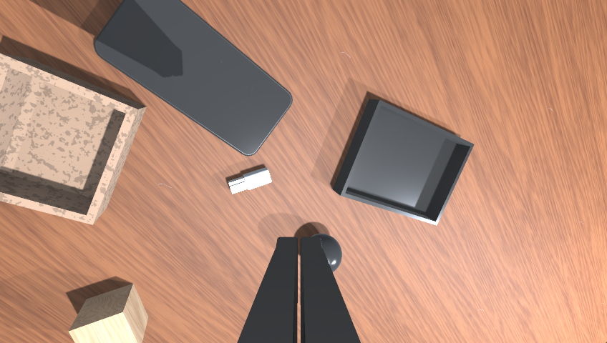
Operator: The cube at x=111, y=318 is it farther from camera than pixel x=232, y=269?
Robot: No.
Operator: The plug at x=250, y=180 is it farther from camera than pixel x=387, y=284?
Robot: No.
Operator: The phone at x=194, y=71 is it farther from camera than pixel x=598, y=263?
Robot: No.
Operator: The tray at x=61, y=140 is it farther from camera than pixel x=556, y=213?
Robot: No.
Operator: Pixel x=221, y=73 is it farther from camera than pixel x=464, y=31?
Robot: No.
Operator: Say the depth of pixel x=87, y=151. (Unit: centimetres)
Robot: 25.3
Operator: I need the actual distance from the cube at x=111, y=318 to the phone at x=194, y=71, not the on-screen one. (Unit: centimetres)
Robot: 21.7
